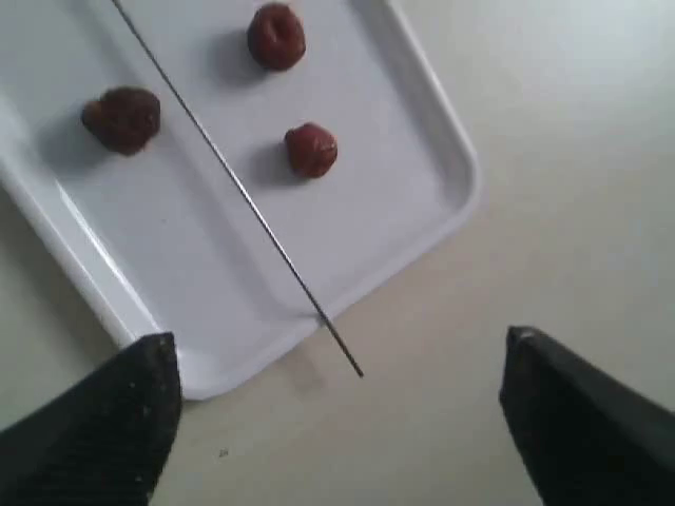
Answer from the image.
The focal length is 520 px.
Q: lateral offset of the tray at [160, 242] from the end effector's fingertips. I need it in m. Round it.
0.08 left
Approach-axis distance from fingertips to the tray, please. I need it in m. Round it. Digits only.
0.11
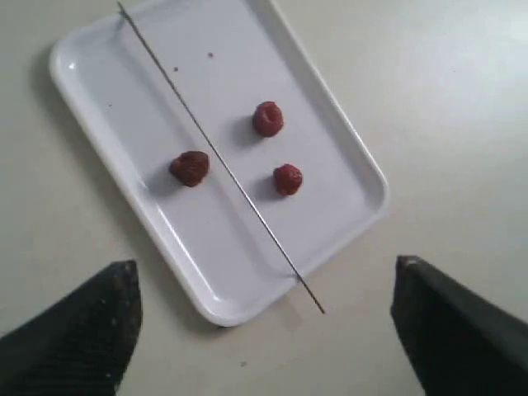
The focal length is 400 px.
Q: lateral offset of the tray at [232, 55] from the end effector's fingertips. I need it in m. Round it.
0.03 left
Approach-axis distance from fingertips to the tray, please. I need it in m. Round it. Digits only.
0.26
